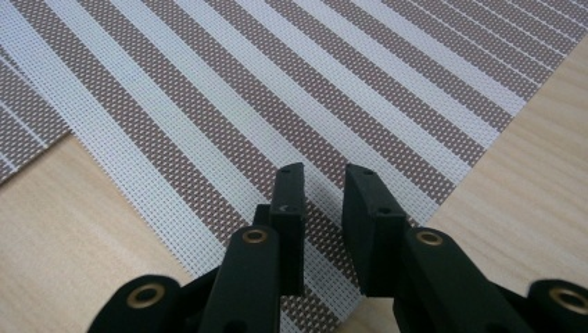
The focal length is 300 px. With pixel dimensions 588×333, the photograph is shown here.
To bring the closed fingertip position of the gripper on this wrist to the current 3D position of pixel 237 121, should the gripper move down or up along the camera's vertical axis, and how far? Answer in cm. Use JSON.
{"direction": "up", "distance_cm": 2.7}

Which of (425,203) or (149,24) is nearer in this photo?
(425,203)

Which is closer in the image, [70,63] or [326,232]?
[326,232]

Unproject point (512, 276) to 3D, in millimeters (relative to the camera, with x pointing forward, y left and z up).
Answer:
(116, -85, -43)

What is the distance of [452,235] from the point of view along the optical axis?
0.399 ft

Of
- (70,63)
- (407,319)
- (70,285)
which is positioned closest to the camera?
(407,319)

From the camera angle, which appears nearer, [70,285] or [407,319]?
[407,319]

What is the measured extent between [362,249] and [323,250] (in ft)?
0.133

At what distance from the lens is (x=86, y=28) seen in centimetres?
15.6

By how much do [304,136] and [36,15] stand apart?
0.514 ft

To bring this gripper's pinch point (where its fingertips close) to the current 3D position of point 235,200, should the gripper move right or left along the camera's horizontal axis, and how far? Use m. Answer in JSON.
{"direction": "left", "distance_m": 0.029}

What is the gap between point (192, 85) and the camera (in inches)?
5.68

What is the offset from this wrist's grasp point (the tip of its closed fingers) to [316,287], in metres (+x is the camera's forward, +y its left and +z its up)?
(0.000, 0.000, -0.039)

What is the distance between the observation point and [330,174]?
0.129 metres

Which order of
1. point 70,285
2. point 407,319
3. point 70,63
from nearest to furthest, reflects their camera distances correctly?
point 407,319 < point 70,285 < point 70,63

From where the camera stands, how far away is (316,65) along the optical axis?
0.153 m

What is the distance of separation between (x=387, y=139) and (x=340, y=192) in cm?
3.7

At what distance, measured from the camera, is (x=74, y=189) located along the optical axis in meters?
0.121

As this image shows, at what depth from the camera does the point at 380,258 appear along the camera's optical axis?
2.85 inches

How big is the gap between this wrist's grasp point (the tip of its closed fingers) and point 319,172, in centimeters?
1.7

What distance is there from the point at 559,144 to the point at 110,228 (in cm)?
19.8

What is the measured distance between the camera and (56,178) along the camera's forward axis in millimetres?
122

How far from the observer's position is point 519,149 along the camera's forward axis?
0.137 m

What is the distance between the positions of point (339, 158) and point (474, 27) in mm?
118

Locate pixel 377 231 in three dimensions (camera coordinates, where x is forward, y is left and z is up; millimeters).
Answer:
(70, -20, -15)

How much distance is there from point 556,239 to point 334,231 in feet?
0.300

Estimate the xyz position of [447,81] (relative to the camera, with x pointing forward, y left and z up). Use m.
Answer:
(0.153, -0.079, 0.043)
